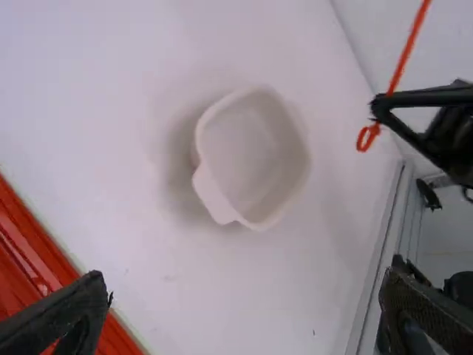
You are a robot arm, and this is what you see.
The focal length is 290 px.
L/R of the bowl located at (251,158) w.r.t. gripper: right
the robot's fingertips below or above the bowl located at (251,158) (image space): below
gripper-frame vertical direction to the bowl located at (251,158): down
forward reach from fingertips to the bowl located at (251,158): 29 cm
